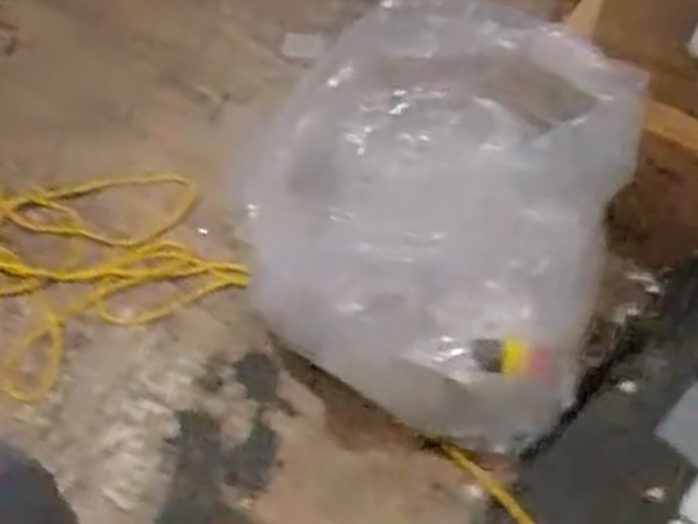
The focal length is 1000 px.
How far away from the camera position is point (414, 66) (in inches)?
57.32

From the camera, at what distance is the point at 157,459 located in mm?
1481

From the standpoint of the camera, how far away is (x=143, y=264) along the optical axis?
1.643 m

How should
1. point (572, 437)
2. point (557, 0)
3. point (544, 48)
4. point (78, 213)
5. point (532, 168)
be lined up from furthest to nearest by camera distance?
point (557, 0)
point (78, 213)
point (572, 437)
point (544, 48)
point (532, 168)

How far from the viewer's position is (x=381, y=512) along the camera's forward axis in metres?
1.462

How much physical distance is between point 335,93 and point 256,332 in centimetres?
39.8

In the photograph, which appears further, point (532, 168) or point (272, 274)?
point (272, 274)

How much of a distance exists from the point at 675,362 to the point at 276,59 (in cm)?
91.1

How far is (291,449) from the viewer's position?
149.5 centimetres

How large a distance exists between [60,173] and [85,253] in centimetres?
18.8

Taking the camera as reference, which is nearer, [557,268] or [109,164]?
[557,268]

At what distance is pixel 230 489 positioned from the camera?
1.465 m

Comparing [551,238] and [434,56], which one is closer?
[551,238]

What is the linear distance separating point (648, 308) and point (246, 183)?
0.690 metres

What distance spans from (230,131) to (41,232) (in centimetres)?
37.1

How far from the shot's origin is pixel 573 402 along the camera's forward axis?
1490 mm

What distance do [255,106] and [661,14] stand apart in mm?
732

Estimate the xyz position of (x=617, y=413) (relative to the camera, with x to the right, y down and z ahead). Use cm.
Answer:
(38.1, 21.5, 147.1)

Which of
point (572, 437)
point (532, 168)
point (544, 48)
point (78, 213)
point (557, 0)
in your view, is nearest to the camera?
point (532, 168)

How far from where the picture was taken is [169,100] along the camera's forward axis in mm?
1806

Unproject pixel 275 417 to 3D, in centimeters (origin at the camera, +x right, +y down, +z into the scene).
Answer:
(-11.2, 23.3, 150.9)

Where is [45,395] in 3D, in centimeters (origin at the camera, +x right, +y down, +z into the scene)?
(-46.4, 20.4, 150.5)

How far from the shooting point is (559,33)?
4.320ft
